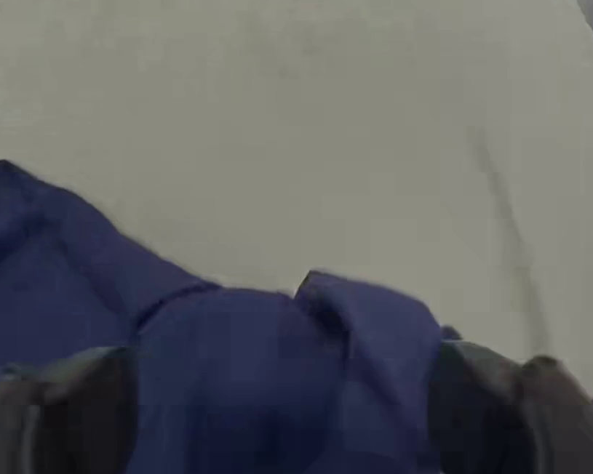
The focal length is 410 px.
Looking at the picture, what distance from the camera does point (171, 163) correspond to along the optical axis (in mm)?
304

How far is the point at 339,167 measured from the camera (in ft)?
0.983

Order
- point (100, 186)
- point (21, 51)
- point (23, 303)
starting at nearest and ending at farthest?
point (23, 303) → point (100, 186) → point (21, 51)

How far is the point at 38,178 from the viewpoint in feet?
0.970

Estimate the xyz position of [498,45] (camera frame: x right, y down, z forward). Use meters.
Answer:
(0.207, -0.184, 0.353)

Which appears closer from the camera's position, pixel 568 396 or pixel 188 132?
pixel 568 396

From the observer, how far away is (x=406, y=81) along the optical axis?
13.12 inches

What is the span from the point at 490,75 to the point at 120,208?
0.340 m

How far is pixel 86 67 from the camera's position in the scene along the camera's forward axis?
352 mm

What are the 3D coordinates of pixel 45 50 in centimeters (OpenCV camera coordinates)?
(-27.9, -19.8, 36.8)

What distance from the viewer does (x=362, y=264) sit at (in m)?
0.270

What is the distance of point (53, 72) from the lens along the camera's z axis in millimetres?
353

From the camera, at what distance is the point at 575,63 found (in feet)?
1.127

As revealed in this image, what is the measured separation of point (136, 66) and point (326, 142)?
0.657 feet

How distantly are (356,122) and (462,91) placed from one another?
0.104 metres

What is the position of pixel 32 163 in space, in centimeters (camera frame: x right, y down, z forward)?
(-22.8, -5.6, 30.7)

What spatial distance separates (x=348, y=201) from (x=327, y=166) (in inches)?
1.30

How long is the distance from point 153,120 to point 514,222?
296 millimetres

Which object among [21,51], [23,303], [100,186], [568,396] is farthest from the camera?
[21,51]

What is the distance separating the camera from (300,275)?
0.268 metres

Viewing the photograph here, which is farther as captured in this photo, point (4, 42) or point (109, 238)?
point (4, 42)

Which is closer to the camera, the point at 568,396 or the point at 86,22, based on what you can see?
the point at 568,396

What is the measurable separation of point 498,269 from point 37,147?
38.4 cm
